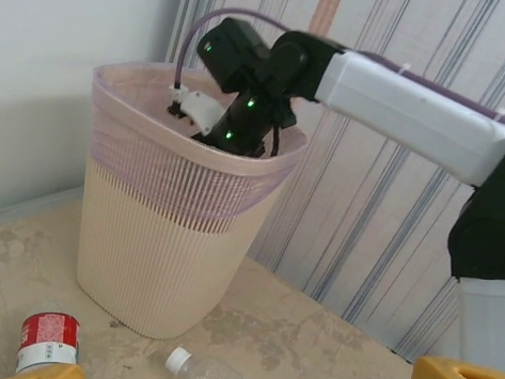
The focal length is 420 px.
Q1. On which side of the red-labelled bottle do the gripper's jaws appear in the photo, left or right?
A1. right

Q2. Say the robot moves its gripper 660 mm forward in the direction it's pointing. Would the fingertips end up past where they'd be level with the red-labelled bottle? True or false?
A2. true

